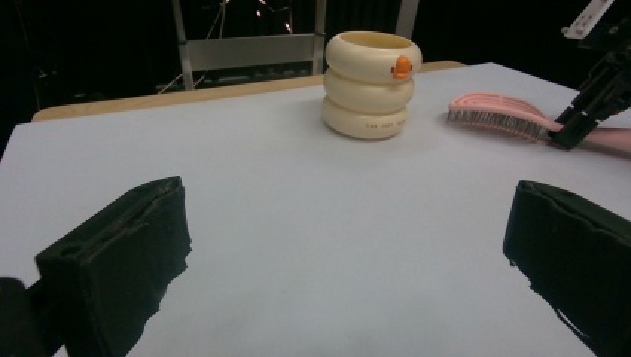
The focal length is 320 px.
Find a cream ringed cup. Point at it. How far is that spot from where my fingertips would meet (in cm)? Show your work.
Where the fingertips would meet: at (344, 184), depth ≈ 11.2 cm
Cream ringed cup: at (372, 84), depth ≈ 32.7 cm
Ahead = object depth − fingertip depth = 32.7 − 11.2 = 21.5 cm
Right of the fingertips ≈ 4.8 cm
Down from the fingertips ≈ -9.8 cm
Straight-line distance = √(ahead² + right² + down²) = √(21.5² + 4.8² + (-9.8)²) = 24.1 cm
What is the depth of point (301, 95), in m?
0.47
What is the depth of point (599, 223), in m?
0.06
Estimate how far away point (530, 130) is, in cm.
37.5
